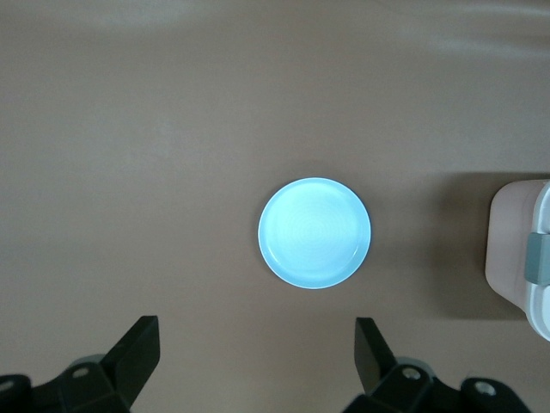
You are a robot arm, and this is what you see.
Query: side-to-side offset of the light blue plate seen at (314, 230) from fingertips
a) right 7.1 centimeters
b) left 7.1 centimeters
Result: a
Query: How far forward must the end effector still travel before its fingertips draw even with the light blue plate?
a) 40.2 centimeters
b) 58.2 centimeters
Result: a
